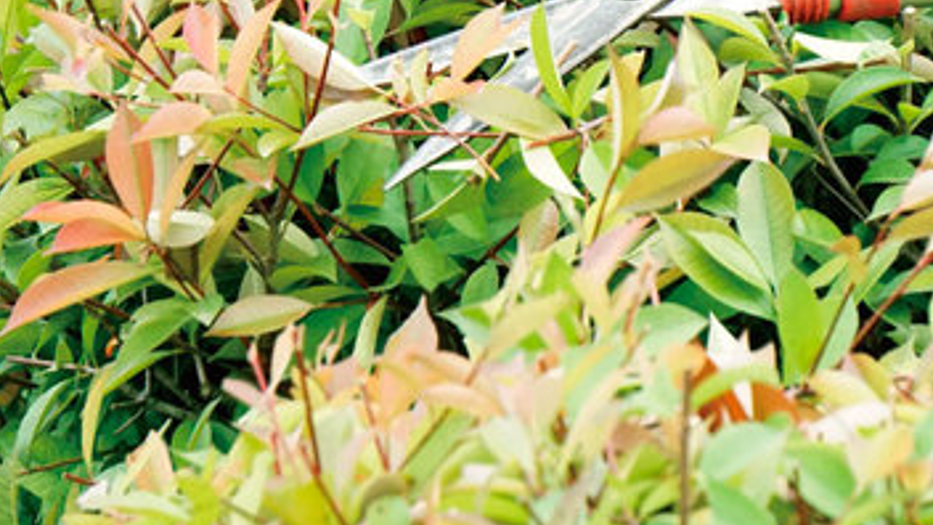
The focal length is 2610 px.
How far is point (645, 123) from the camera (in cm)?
103.1
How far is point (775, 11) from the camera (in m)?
1.19
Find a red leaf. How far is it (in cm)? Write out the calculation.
Location: (70, 287)
Edge pixels: (9, 314), (139, 263)
Apparent size = √((139 − 9)² + (314 − 263)²) = 140 px
True size ≈ 5.8 cm
Distance = focal length × true size / apparent size = 2610 × 5.8 / 140 = 108.1 cm
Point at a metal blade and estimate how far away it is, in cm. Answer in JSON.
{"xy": [576, 25], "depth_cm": 115.6}
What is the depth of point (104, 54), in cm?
114.7
